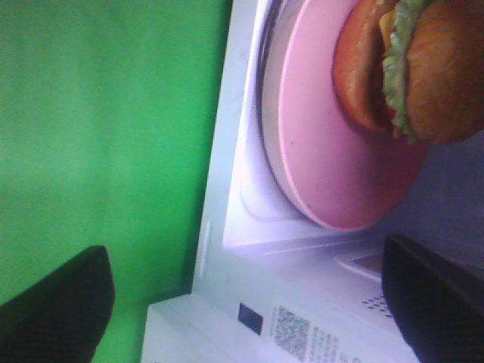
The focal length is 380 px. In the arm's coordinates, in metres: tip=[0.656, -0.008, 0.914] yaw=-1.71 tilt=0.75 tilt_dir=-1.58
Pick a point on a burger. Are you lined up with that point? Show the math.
Burger: at (413, 68)
Where the gripper would land, going straight down: (74, 172)
Offset right in the picture ≈ 0.172 m
Offset up in the picture ≈ 0.059 m
Picture right, in the arm's axes = (cos(yaw), sin(yaw)) = (cos(-1.71), sin(-1.71)) = (-0.139, -0.990)
Picture up, in the arm's axes = (-sin(yaw), cos(yaw)) = (0.990, -0.139)
Move = offset right · picture right + offset up · picture up = 0.172 · (-0.139, -0.990) + 0.059 · (0.990, -0.139) = (0.035, -0.178) m
Goal = tip + move = (0.656, -0.008) + (0.035, -0.178) = (0.691, -0.186) m
Length of the move = √(0.035² + (-0.178)²) = 0.181 m
Lined up (within 0.02 m)? 0.181 ≥ 0.02, so no
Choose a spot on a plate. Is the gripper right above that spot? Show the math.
Plate: at (325, 144)
Where the gripper would land, going straight down: (74, 172)
Offset right in the picture ≈ 0.169 m
Offset up in the picture ≈ 0.003 m
Picture right, in the arm's axes = (cos(yaw), sin(yaw)) = (cos(-1.71), sin(-1.71)) = (-0.139, -0.990)
Picture up, in the arm's axes = (-sin(yaw), cos(yaw)) = (0.990, -0.139)
Move = offset right · picture right + offset up · picture up = 0.169 · (-0.139, -0.990) + 0.003 · (0.990, -0.139) = (-0.021, -0.168) m
Goal = tip + move = (0.656, -0.008) + (-0.021, -0.168) = (0.635, -0.176) m
Length of the move = √((-0.021)² + (-0.168)²) = 0.169 m
Lined up (within 0.02 m)? 0.169 ≥ 0.02, so no
